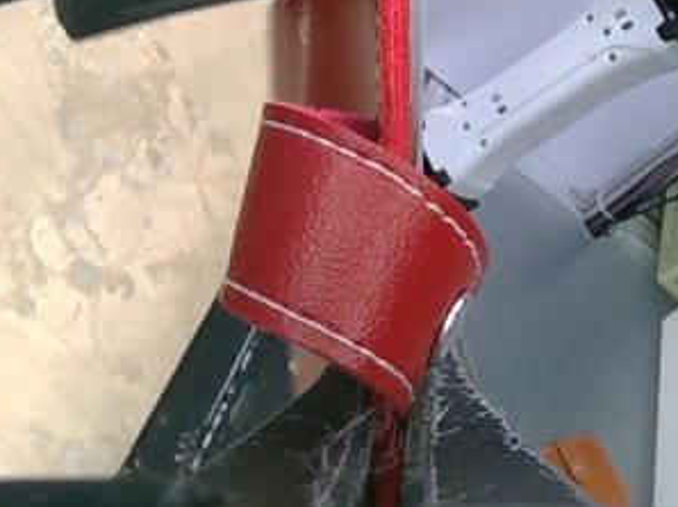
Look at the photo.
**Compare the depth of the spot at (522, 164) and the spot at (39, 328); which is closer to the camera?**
It's the spot at (39, 328).

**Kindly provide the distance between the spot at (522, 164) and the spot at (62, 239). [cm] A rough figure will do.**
Around 53 centimetres.

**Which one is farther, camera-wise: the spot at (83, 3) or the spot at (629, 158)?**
The more distant is the spot at (629, 158).

